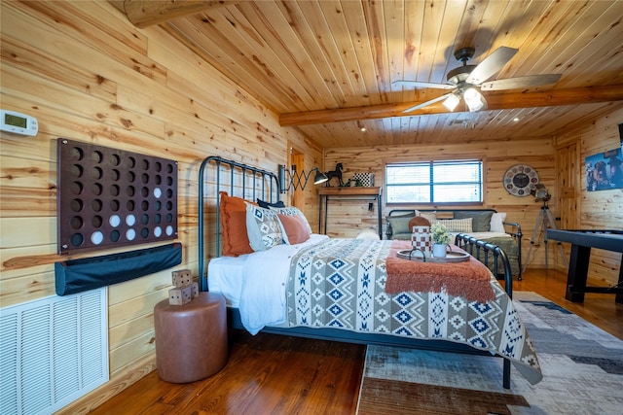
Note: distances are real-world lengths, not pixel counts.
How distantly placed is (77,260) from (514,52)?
2.77 meters

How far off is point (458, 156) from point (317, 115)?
3.15 meters

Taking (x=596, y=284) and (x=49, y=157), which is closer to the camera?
(x=49, y=157)

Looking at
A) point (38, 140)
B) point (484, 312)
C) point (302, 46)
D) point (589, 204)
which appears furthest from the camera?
point (589, 204)

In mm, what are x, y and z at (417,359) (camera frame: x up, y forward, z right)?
(-1080, 1979, 751)

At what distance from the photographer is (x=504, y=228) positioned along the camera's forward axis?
4.88 metres

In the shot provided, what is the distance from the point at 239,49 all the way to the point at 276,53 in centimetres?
30

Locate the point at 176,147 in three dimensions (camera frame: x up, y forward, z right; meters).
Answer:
(0.45, 2.07, -1.00)

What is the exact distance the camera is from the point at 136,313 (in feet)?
5.71

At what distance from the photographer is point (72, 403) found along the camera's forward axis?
1.39 metres

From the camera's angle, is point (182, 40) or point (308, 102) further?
point (308, 102)

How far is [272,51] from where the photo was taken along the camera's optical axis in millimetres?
2271

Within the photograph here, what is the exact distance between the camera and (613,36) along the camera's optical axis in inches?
81.0

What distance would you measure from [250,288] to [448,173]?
187 inches

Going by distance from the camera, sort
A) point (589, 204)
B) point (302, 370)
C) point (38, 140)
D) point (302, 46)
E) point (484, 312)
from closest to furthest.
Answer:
point (38, 140) → point (484, 312) → point (302, 370) → point (302, 46) → point (589, 204)

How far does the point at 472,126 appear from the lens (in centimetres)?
427

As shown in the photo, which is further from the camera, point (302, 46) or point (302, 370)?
point (302, 46)

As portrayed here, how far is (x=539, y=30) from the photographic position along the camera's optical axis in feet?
6.50

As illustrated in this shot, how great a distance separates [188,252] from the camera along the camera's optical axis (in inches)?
85.7

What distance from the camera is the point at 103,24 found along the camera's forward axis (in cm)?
156

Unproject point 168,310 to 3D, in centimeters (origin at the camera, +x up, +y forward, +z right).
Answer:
(-61, 164, -84)

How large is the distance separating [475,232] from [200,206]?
442cm

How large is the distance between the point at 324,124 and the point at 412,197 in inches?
97.9
